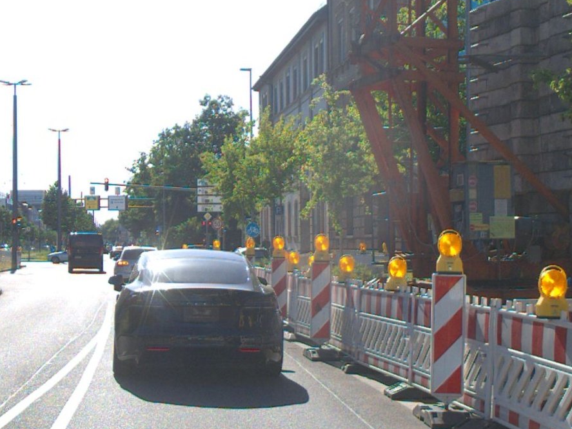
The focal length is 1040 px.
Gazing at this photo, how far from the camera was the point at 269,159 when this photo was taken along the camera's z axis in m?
41.8

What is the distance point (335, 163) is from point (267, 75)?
38.4m

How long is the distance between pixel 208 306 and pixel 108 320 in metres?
10.4

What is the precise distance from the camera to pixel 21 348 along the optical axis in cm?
1484

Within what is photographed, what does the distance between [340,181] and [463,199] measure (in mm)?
16303

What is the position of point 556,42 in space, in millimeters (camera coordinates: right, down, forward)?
(3972, -2422, 15830)

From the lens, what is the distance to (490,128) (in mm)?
17347

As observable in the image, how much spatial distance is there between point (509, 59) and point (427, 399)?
22.4 ft

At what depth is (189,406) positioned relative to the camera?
32.6ft

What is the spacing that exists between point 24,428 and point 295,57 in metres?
53.5

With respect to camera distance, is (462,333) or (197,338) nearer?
(462,333)

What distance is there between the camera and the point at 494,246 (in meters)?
16.8

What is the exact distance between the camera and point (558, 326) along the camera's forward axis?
783cm

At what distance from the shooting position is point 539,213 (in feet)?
54.9

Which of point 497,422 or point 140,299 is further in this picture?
point 140,299

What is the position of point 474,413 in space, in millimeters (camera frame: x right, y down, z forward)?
(1652, 1678, 9313)

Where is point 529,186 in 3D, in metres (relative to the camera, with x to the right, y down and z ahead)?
(3.77, -0.41, 16.58)

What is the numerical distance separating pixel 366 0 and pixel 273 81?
5386cm

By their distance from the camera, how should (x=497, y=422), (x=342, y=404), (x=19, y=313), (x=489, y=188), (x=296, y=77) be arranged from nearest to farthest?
(x=497, y=422), (x=342, y=404), (x=489, y=188), (x=19, y=313), (x=296, y=77)

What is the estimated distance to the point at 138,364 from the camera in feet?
36.4

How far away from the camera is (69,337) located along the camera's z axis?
16839 mm

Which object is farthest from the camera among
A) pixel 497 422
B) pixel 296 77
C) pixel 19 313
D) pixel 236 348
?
pixel 296 77

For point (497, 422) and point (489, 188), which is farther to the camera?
point (489, 188)
